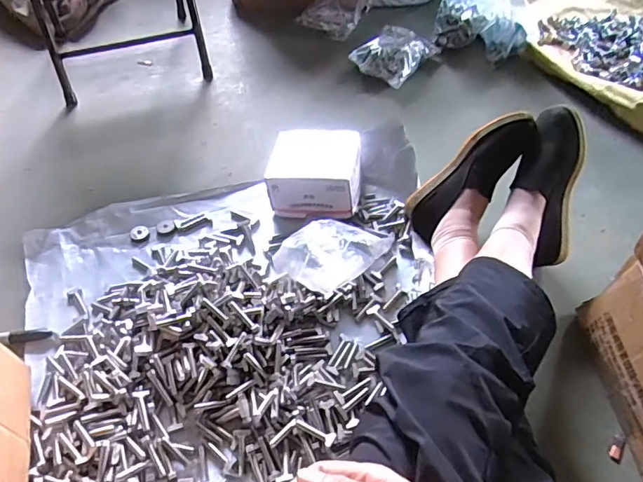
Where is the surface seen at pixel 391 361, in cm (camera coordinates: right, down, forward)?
(6.5, 11.2, 45.9)

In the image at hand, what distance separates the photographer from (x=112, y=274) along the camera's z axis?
2.637 ft

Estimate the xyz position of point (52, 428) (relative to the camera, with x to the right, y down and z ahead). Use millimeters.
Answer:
(-344, 240, 634)

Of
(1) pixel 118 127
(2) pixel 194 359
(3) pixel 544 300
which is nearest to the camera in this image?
(3) pixel 544 300

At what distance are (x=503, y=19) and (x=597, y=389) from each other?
865mm

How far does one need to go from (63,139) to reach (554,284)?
970mm

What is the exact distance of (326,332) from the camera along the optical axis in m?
0.722

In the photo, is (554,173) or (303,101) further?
(303,101)

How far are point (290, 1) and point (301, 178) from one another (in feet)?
2.280

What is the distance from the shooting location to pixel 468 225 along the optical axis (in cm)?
76.4

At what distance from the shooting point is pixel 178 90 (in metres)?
1.130

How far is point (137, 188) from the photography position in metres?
0.914

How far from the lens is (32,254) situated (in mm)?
828

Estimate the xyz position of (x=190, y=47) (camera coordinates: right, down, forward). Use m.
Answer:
(-0.325, -0.479, 1.227)

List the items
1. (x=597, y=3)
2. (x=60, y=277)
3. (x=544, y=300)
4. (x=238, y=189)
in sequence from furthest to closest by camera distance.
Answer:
(x=597, y=3), (x=238, y=189), (x=60, y=277), (x=544, y=300)

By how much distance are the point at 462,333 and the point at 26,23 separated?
1.320 meters

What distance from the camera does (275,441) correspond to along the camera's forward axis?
62.3 cm

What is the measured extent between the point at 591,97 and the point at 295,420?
2.986 feet

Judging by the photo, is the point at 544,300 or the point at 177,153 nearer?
the point at 544,300

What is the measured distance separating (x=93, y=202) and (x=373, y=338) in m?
0.559

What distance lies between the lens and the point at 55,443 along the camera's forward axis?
62.4cm

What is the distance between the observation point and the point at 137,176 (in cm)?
93.3

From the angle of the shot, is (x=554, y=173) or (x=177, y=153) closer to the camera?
(x=554, y=173)
